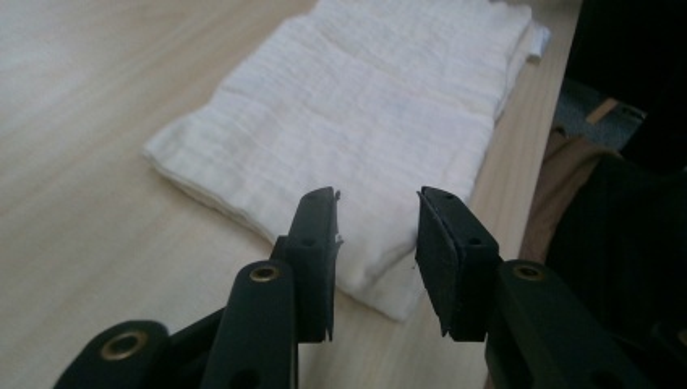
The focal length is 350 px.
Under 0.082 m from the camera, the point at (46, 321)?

no

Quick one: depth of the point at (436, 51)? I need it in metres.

0.246 m

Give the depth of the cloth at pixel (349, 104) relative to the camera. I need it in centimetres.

20.0 cm

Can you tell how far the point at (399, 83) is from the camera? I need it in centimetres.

22.0 cm

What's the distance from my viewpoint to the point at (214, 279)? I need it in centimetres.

13.5 cm

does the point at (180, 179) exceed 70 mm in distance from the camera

yes

